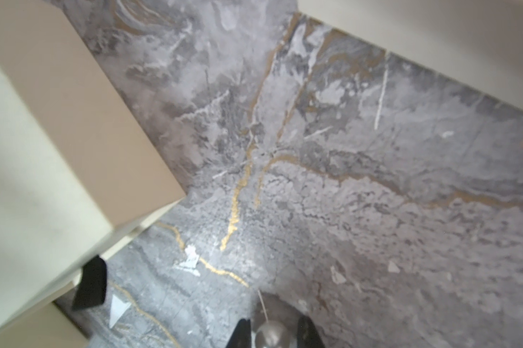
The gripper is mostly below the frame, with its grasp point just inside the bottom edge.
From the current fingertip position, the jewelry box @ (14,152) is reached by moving 7.1 centimetres left, 6.9 centimetres up and 0.1 centimetres back.
